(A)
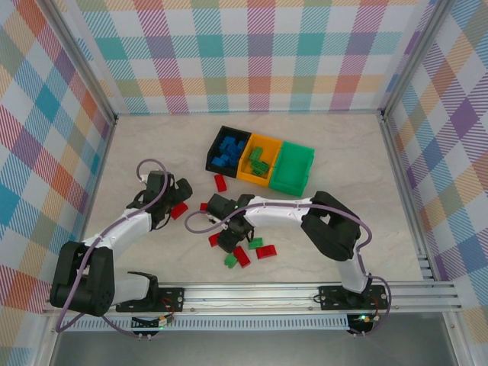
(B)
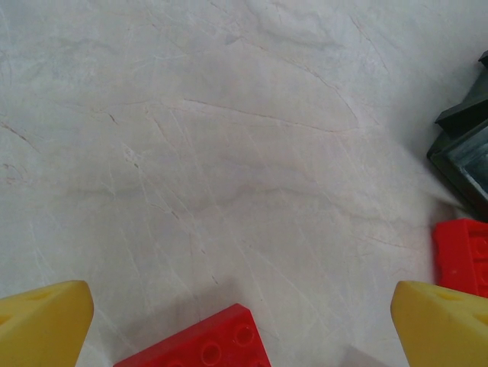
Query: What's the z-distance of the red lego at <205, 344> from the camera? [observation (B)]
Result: The camera is 126 mm from the red lego at <205, 344>.
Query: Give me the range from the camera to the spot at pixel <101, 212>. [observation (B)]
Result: 144 mm.
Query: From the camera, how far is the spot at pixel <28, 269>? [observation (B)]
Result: It's 131 mm away.
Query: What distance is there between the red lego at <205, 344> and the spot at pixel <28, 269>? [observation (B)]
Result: 85 mm
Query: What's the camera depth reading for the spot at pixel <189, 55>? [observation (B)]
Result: 177 mm.
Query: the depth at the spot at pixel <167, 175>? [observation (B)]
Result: 158 mm, roughly.
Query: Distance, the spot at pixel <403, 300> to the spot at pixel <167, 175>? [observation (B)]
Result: 118 mm or so.
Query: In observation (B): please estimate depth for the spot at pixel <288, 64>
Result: About 197 mm.
